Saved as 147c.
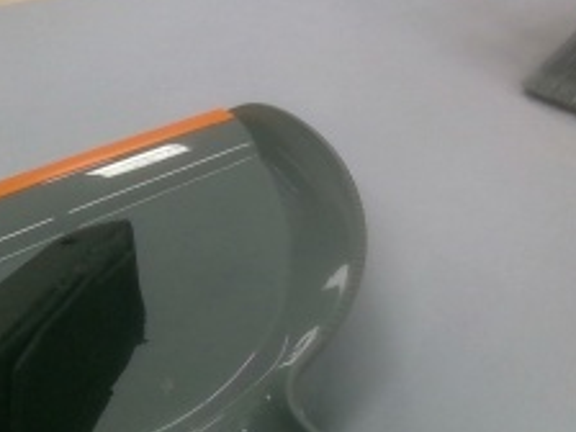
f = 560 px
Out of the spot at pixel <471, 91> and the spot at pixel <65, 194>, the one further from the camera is the spot at pixel <471, 91>.
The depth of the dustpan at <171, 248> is 200 mm.
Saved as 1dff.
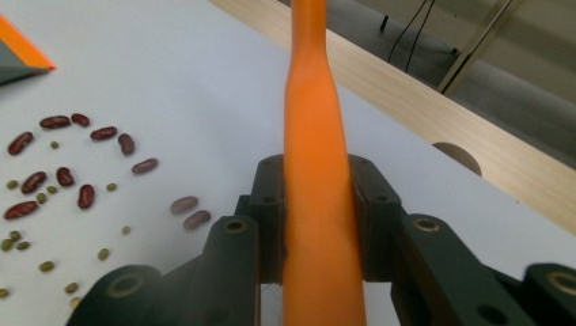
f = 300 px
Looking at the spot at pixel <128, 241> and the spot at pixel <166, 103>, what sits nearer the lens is the spot at pixel <128, 241>.
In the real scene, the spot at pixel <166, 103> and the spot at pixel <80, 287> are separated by 134 mm, point to point.
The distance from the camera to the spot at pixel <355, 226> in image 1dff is 80 mm.
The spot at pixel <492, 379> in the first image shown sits 166 mm from the camera.
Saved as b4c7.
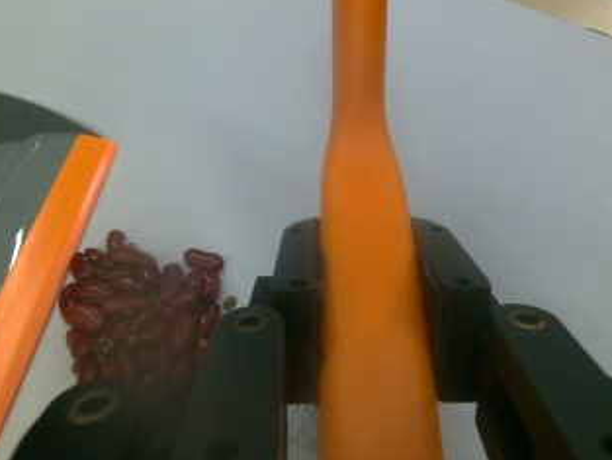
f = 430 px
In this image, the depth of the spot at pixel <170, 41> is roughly 248 mm.
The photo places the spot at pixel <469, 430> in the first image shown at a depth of 155 mm.
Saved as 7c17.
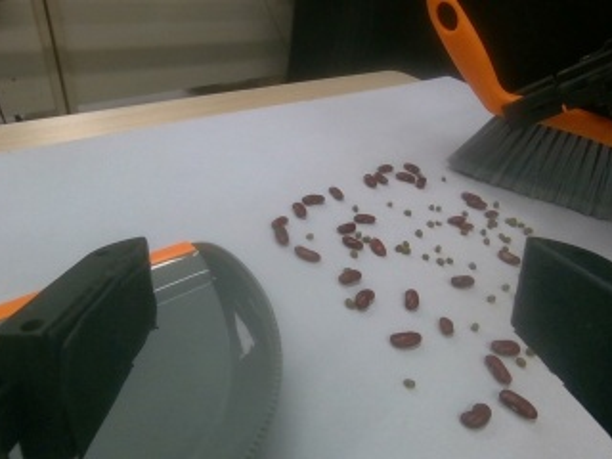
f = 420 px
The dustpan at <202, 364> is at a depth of 195 mm.
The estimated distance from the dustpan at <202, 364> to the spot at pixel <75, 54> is 1397 mm.
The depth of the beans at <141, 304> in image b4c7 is 158 mm.
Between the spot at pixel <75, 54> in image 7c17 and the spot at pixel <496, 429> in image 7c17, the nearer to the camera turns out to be the spot at pixel <496, 429> in image 7c17.
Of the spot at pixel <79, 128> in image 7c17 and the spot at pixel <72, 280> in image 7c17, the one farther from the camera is the spot at pixel <79, 128> in image 7c17.
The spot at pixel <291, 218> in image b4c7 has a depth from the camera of 182 mm.
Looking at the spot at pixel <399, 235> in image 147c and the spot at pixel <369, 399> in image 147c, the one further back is the spot at pixel <399, 235> in image 147c.
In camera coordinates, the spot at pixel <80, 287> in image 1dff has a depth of 146 mm.
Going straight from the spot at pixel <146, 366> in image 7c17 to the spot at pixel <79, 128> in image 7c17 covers 303 mm.
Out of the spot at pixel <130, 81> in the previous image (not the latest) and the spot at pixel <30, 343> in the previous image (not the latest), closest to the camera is the spot at pixel <30, 343> in the previous image (not the latest).
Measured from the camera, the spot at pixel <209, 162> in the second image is 200 mm away.
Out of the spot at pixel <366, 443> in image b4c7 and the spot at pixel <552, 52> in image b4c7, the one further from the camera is the spot at pixel <552, 52> in image b4c7.
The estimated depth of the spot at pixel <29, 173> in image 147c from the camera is 228 mm.
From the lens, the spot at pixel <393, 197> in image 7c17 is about 342 mm away.
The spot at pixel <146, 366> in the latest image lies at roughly 189 mm from the camera.
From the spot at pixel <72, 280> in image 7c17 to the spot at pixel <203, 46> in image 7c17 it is 1604 mm.
